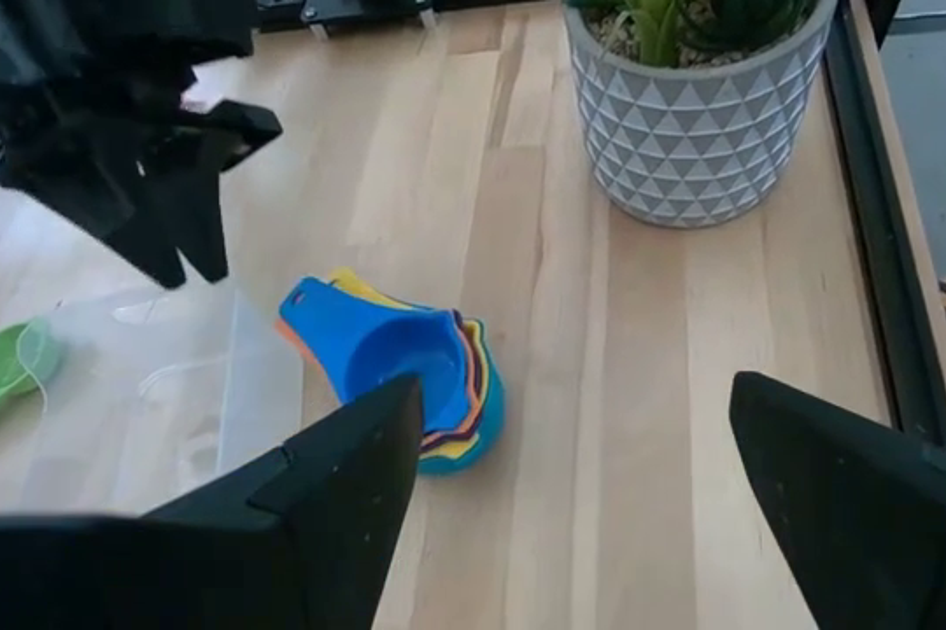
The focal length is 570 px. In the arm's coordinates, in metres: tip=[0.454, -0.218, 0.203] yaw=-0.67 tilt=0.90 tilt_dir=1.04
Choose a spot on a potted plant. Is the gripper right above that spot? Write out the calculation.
Potted plant: at (692, 67)
Where the gripper would land: (612, 553)
Offset right in the image ≈ 0.059 m
Offset up in the image ≈ 0.202 m
Image right, in the arm's axes = (cos(yaw), sin(yaw)) = (cos(-0.67), sin(-0.67)) = (0.784, -0.621)
Image up, in the arm's axes = (-sin(yaw), cos(yaw)) = (0.621, 0.784)
Move = offset right * image right + offset up * image up = 0.059 * (0.784, -0.621) + 0.202 * (0.621, 0.784) = (0.172, 0.122) m
Target = tip + move = (0.454, -0.218) + (0.172, 0.122) = (0.626, -0.096) m
Length of the move = sqrt(0.172^2 + 0.122^2) = 0.211 m
Lined up (within 0.02 m)? 0.211 >= 0.02, so no
